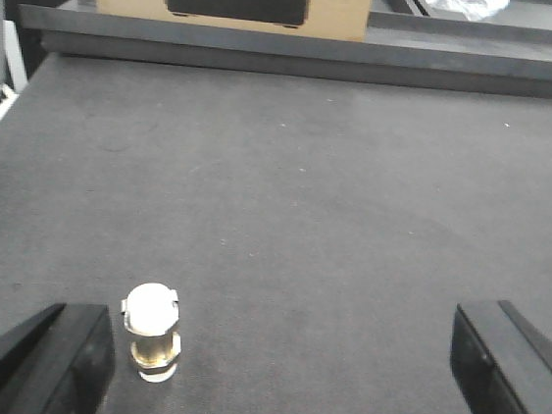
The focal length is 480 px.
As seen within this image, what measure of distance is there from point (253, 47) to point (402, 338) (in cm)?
58.4

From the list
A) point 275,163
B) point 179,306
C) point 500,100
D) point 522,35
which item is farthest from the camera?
point 522,35

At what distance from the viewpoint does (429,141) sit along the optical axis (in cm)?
79.5

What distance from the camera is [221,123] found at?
756 mm

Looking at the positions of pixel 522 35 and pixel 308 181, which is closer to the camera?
pixel 308 181

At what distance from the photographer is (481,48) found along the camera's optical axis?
1.144m

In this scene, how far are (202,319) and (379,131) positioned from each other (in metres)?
0.472

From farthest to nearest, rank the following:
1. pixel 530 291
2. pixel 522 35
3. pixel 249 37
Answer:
pixel 522 35
pixel 249 37
pixel 530 291

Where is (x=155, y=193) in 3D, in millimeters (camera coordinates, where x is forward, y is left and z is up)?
(607, 152, 17)

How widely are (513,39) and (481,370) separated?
1.346 metres

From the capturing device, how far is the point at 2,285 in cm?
47.4

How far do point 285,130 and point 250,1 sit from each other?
260 mm

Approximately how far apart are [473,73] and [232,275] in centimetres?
69.1

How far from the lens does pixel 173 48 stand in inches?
33.62

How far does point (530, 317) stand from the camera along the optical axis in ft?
1.734

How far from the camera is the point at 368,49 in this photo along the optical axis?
2.907 feet

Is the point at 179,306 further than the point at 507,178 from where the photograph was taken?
No

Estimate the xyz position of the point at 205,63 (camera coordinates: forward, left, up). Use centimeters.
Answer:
(87.7, 12.9, 26.3)

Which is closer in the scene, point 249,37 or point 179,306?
point 179,306

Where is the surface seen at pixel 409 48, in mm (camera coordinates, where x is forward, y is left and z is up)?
(899, -251, 298)

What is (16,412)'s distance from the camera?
0.259 feet

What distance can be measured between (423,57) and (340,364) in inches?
26.19

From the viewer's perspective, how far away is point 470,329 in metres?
0.099
